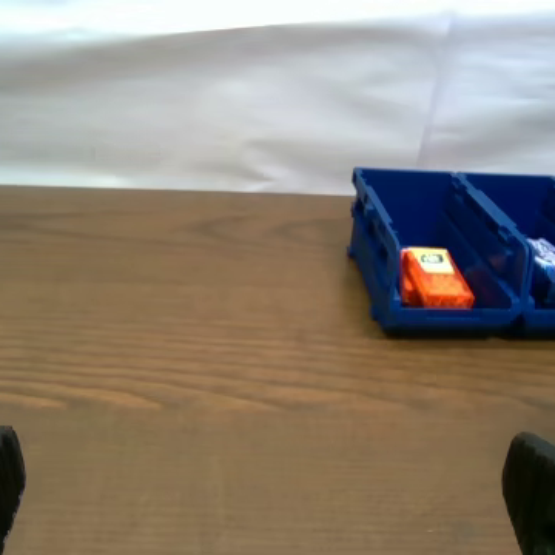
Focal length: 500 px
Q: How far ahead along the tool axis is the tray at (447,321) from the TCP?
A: 252 mm
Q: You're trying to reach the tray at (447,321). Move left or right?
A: Right
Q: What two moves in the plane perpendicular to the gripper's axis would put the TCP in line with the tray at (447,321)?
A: 127 mm right, then 118 mm down
